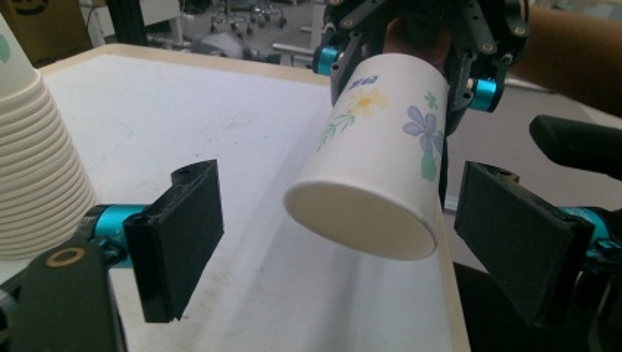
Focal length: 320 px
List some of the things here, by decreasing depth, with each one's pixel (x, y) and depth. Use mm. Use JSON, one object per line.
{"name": "office chair", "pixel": [226, 16], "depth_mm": 3220}
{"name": "cardboard box", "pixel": [49, 31], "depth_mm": 1963}
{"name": "office chair", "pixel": [553, 279], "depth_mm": 79}

